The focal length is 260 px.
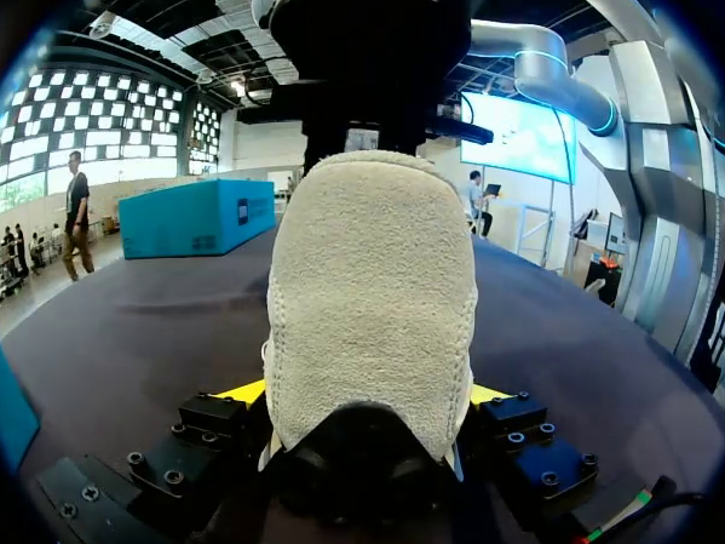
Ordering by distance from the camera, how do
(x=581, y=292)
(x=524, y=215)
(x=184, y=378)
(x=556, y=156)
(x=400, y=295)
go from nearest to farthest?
(x=400, y=295) < (x=184, y=378) < (x=581, y=292) < (x=556, y=156) < (x=524, y=215)

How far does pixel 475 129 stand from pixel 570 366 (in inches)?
7.77

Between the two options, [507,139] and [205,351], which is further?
[507,139]

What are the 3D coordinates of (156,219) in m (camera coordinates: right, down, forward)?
(-0.413, -0.111, 0.385)

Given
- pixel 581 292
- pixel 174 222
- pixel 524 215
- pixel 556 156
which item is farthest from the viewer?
pixel 524 215

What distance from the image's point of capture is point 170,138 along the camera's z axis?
4.03 m

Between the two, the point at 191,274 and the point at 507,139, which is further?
the point at 507,139

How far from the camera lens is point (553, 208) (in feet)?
8.65

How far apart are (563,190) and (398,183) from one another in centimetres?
368.3

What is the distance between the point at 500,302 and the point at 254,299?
0.28 meters

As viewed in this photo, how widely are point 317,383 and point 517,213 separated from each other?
12.908 ft

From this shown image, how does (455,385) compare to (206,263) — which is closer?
(455,385)

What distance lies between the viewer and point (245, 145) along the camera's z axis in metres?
5.36

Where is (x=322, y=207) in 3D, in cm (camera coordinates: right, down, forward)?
(-1.1, -1.8, 7.1)

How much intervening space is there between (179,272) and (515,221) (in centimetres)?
398.6

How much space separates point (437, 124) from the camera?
11.3 cm

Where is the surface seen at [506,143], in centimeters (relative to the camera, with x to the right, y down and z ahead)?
(112.1, -102.3, 159.7)

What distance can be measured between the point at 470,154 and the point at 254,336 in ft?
6.72

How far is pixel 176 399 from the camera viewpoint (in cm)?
11.2

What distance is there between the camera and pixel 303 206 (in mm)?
73

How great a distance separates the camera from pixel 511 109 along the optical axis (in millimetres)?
1503

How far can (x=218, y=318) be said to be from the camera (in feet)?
0.70

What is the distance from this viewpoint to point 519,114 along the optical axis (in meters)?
1.49
